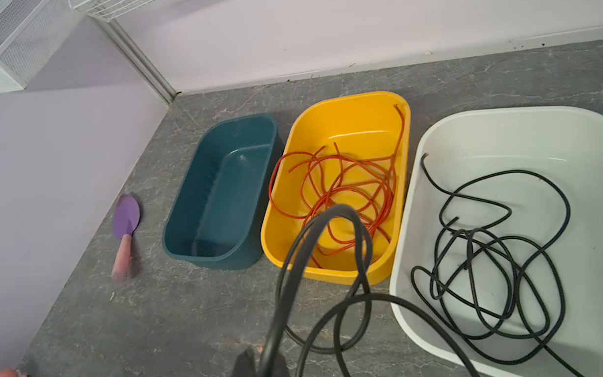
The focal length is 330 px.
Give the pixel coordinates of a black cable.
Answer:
[339,209]

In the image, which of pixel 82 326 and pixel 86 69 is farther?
pixel 86 69

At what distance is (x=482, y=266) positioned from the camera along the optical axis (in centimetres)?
36.7

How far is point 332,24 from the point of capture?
590 mm

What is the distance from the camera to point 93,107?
2.360ft

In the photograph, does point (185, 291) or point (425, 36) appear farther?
point (425, 36)

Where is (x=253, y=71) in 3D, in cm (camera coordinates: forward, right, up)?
(73.5, -11.1, 24.7)

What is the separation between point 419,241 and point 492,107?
208 mm

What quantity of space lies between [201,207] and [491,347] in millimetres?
431

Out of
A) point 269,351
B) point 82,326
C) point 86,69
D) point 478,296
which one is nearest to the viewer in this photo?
point 269,351

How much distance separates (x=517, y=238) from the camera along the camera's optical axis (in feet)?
1.19

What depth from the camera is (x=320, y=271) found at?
36.1 cm

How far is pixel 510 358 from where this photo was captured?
320 millimetres

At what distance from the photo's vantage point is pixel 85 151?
0.70m

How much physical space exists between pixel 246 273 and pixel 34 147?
20.80 inches

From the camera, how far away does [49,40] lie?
1.646ft

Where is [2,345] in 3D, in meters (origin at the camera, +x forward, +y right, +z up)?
(0.582, -0.588, -0.290)

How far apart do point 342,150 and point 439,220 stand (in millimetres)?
169
